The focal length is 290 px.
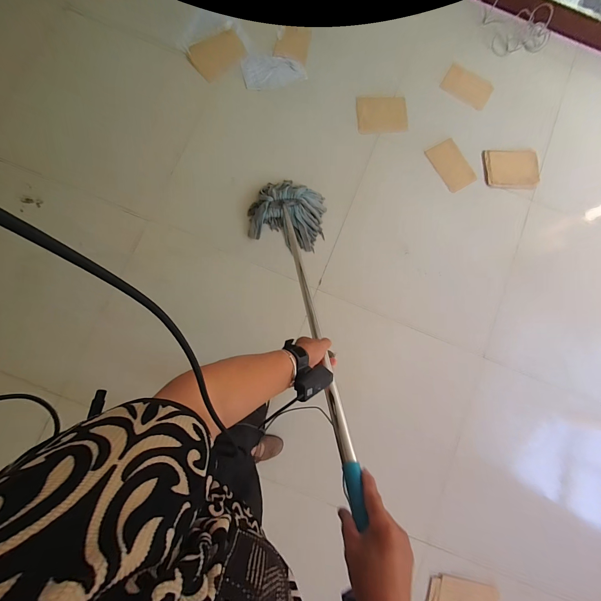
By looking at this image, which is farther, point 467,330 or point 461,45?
point 461,45

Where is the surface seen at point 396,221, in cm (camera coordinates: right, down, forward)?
(44.3, -36.5, 132.3)

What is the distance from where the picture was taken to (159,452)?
179mm

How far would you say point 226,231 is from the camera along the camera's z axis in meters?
1.436

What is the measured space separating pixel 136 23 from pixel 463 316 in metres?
2.185

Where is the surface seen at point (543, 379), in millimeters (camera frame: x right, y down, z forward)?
(1139, 369, 1352)

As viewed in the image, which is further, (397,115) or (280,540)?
(397,115)

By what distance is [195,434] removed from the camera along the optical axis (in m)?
0.220

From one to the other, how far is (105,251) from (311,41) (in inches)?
56.27

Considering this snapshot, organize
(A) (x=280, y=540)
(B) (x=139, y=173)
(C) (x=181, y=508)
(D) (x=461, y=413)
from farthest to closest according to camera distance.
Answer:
(B) (x=139, y=173) → (D) (x=461, y=413) → (A) (x=280, y=540) → (C) (x=181, y=508)

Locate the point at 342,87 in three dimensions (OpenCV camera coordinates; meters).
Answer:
(0.203, -1.036, 1.401)

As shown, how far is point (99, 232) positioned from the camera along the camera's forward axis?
135.3 centimetres

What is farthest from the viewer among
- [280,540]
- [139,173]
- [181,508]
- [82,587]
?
[139,173]

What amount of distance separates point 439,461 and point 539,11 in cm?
218.6

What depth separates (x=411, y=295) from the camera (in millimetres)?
1343

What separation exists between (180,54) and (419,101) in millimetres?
1220

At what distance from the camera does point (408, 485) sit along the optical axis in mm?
1162

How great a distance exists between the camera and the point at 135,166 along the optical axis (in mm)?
1356

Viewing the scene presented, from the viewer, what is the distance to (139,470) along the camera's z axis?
15.9 centimetres

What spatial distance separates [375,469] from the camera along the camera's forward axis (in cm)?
115.7

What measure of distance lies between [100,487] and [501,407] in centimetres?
165.2

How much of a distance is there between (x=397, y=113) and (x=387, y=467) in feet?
5.306

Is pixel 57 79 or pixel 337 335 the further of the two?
pixel 57 79
